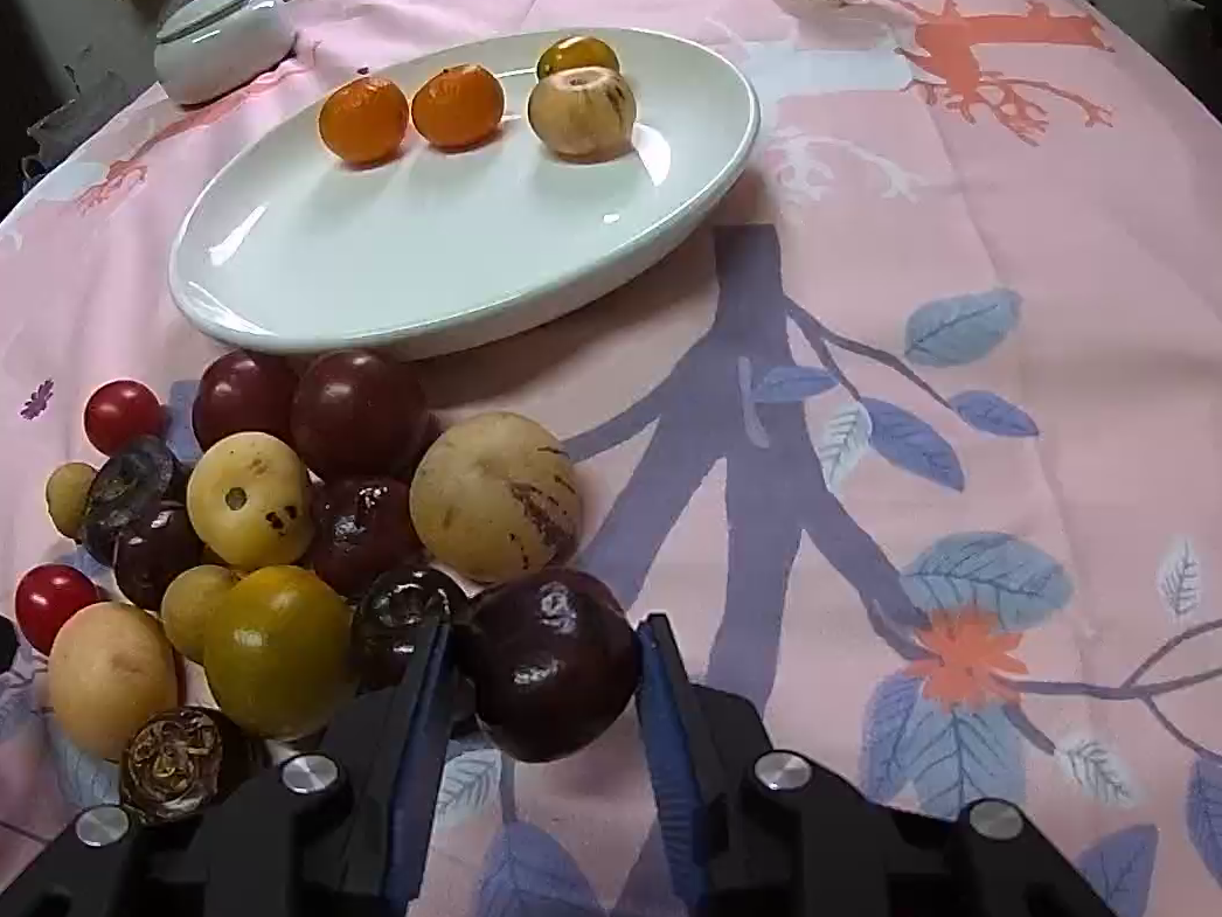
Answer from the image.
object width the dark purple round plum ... 2.6 centimeters
